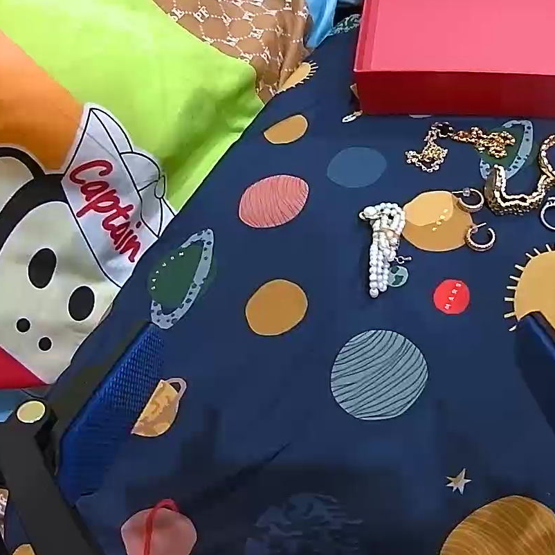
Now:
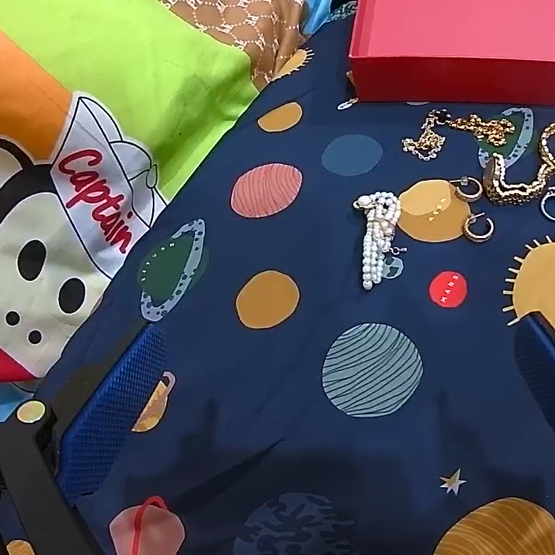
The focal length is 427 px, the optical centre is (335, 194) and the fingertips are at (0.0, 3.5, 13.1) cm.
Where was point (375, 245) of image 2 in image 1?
[381, 254]
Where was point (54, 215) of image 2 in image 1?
[64, 224]
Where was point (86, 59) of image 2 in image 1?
[95, 70]
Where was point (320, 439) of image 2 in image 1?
[327, 442]
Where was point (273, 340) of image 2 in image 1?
[281, 346]
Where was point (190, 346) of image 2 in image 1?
[200, 351]
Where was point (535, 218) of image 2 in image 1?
[535, 227]
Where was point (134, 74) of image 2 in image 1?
[141, 86]
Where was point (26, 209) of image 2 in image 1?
[37, 217]
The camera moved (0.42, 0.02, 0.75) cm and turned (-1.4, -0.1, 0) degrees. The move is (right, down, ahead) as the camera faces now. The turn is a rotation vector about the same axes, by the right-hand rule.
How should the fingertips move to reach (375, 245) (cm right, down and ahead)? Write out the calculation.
Match in image 1: (381, 254)
Lens distortion: small
Without the rotation = (381, 254) rotated by (1.4, 0.1, 0) degrees = (382, 243)
Parallax in x = 382 - 375 = 7 px, too small to triangulate
Depth ≈ 22.3 cm
Right of the camera = (x - centre x) * depth / focal length = (375 - 335) * 22.3 / 427 = 2.1 cm
Down from the camera = (y - centre y) * depth / focal length = (245 - 194) * 22.3 / 427 = 2.7 cm
From the fingertips = (right, down, depth) - fingertips = (2.1, 2.7, 22.3) - (0.0, 3.5, 13.1) = (2.1, -0.8, 9.2) cm
Is that point where the fingertips would close? no
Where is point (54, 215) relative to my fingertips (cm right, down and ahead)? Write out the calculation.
Match in image 1: (64, 224)
Lens distortion: too large to triangulate
Depth ≈ 22.3 cm
Right of the camera ≈ -17.5 cm
Down from the camera ≈ 1.3 cm
From the fingertips = (right, down, depth) - fingertips = (-17.5, 1.3, 22.3) - (0.0, 3.5, 13.1) = (-17.5, -2.2, 9.2) cm
Is that point where the fingertips would close? no
